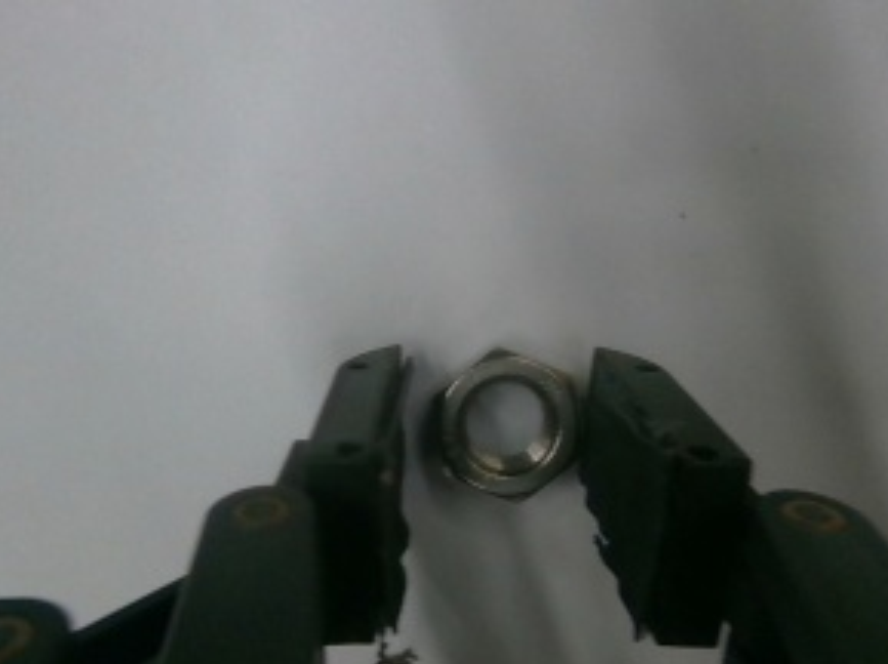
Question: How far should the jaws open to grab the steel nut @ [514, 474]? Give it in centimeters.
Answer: 1.9 cm

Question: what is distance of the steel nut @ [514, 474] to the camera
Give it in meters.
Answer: 0.089 m

